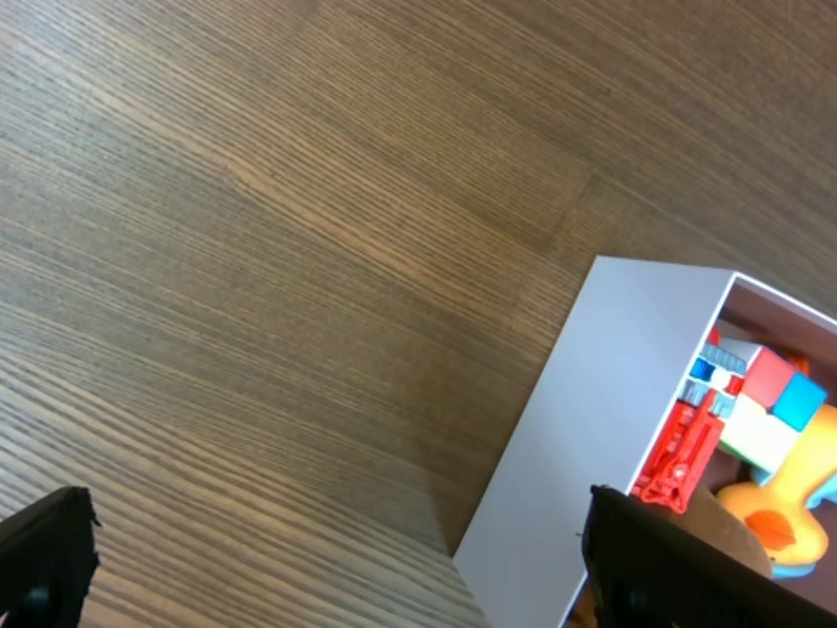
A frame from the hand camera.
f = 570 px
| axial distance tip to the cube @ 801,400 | 16.2 cm |
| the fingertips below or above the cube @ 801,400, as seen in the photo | below |
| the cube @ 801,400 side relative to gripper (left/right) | right |
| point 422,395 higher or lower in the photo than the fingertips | higher |
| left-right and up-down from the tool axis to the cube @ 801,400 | 22.9 cm to the right / 8.8 cm down |
